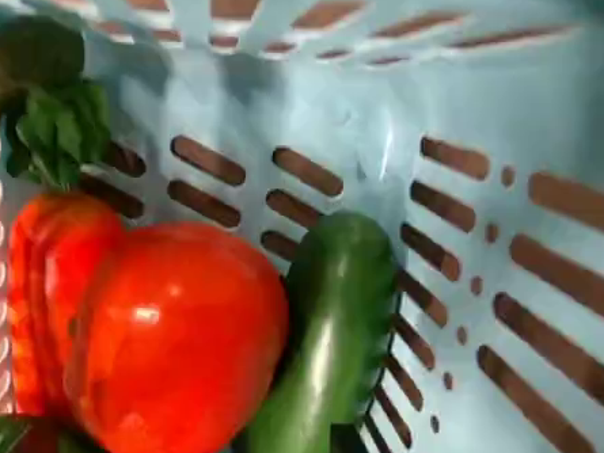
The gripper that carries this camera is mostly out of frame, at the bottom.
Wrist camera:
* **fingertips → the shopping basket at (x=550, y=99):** 13 centimetres.
